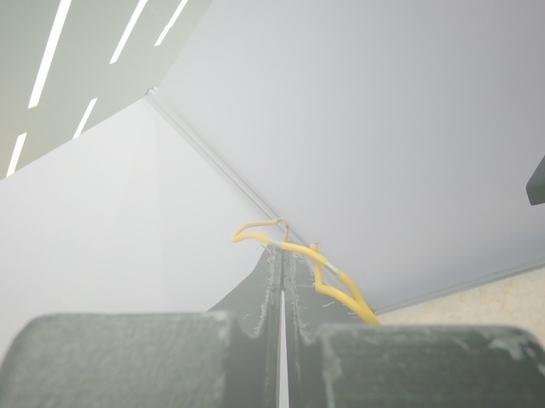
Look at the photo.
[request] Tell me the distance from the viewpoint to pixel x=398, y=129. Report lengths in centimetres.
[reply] Approx. 82.5 centimetres.
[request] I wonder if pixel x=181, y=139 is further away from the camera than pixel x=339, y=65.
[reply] Yes.
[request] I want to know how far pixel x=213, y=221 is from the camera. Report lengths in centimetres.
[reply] Approx. 100.8 centimetres.
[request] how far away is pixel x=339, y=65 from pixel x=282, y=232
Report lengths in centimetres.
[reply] Approx. 53.9 centimetres.
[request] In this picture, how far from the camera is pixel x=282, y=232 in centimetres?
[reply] Approx. 114.7 centimetres.
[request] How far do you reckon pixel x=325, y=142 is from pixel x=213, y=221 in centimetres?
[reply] Approx. 36.7 centimetres.
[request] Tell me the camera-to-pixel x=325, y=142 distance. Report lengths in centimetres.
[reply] Approx. 92.2 centimetres.
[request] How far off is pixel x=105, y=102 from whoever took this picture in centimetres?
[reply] Approx. 367.4 centimetres.
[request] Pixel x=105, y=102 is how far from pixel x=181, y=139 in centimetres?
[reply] Approx. 307.6 centimetres.
